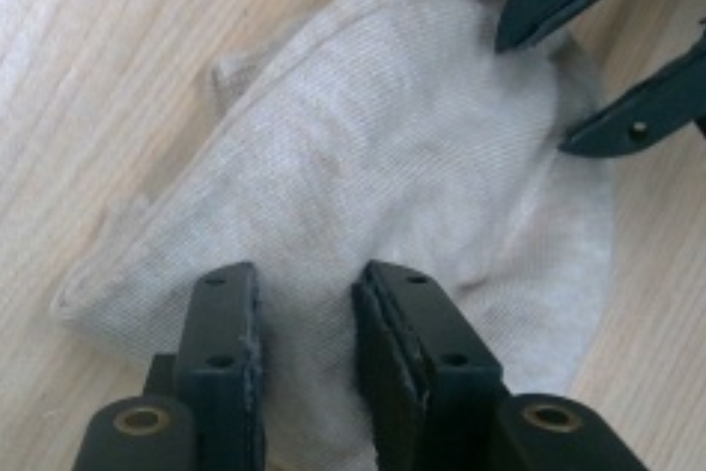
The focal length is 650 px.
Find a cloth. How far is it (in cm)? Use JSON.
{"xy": [376, 159], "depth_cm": 10.0}
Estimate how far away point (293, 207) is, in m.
0.09
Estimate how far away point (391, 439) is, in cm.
8.5
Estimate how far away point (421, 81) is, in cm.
10.5
